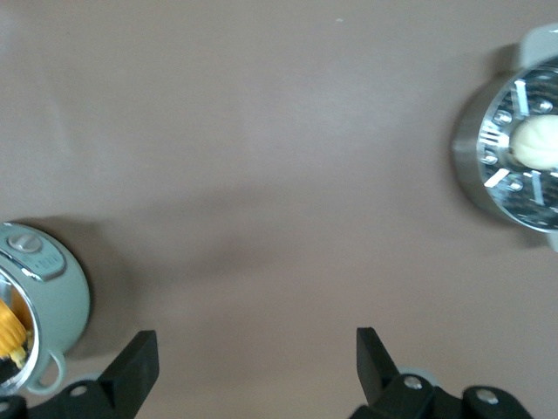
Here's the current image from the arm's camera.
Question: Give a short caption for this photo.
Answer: Gripper over a table with two containers

Question: what's the forward distance to the pot at pixel (52, 297) from the fingertips along the approach axis
Answer: 299mm

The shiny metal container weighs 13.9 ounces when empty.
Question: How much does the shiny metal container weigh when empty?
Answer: It weighs 13.9 ounces when empty.

Question: Figure out whether the pot at pixel (52, 297) lies left or right of the hand.
Answer: left

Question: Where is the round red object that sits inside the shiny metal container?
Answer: The round object in the metal container, at the right edge, is white rather than red.

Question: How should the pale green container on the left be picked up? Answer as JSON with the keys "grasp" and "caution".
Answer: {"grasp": "hold the loop handle on its side", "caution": "move it slowly so the contents don't fall out"}

